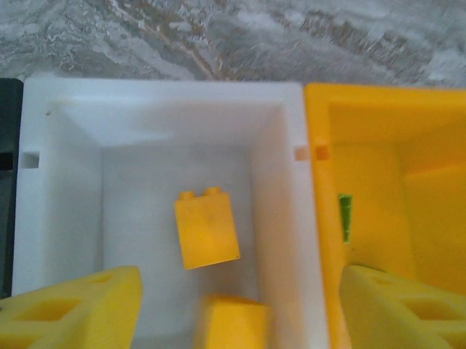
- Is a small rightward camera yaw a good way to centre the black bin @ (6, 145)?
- No.
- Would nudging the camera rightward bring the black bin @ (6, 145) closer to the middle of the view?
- No.
